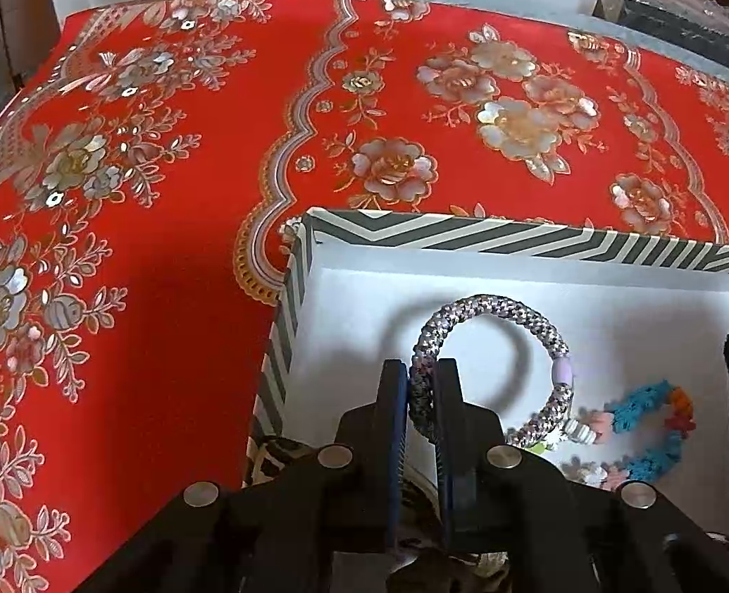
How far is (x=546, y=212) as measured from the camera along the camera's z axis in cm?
20.1

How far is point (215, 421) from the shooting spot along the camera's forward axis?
5.91 inches

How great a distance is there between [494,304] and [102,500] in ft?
0.546

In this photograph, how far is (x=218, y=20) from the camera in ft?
0.994

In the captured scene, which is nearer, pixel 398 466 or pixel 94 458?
pixel 398 466

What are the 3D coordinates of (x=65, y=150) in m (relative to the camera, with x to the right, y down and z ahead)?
(-0.203, -0.089, 0.225)

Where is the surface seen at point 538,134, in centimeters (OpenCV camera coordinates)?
(10.4, -9.8, 23.4)

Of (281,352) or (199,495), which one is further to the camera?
(281,352)

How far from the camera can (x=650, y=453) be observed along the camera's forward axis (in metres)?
0.135

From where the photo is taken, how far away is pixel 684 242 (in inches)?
5.74

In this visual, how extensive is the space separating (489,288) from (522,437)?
0.066 m

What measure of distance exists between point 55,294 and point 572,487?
0.723ft

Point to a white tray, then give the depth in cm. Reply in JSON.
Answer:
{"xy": [563, 235], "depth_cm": 15.2}

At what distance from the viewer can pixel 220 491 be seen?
0.076 metres

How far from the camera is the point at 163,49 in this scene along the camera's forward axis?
28.4 centimetres

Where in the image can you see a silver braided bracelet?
(495, 307)

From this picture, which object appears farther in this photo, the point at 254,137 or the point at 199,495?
the point at 254,137

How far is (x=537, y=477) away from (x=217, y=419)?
11.8 centimetres

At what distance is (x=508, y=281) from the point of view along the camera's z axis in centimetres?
17.5
